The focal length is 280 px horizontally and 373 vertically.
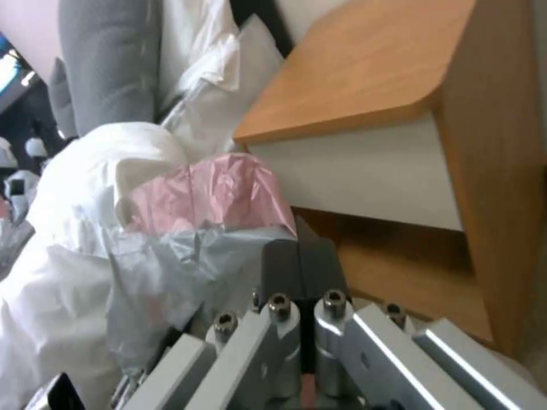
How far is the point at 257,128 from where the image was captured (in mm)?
498

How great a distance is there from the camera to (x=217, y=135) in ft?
2.067

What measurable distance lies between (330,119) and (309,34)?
382 mm

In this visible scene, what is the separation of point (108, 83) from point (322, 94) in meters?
0.483

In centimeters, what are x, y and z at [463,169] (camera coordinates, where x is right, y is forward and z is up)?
(22.3, 32.6, 3.3)

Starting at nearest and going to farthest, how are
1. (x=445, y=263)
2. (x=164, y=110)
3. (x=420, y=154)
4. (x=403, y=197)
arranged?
1. (x=420, y=154)
2. (x=403, y=197)
3. (x=445, y=263)
4. (x=164, y=110)

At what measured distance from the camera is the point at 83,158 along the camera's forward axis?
46.1 centimetres

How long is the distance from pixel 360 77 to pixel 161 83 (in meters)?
0.537

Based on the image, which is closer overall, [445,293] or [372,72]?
[372,72]

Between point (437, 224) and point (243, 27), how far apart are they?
583 millimetres

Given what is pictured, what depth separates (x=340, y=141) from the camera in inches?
15.40

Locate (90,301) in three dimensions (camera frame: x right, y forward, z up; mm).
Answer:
(-309, 457, -119)

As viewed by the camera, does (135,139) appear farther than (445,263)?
No

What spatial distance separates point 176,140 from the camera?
1.861 feet

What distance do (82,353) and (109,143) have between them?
0.266 metres

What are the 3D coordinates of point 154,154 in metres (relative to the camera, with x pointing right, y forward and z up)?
(-0.199, 0.455, 0.065)

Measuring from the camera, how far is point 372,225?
0.748 metres

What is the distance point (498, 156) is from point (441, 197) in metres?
0.150

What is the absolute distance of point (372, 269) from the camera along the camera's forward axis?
67.7 cm

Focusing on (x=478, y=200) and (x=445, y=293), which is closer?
(x=478, y=200)

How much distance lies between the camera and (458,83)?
0.298 meters

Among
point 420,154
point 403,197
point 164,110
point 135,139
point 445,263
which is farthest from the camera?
point 164,110

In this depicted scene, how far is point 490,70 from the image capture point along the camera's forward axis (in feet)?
1.193
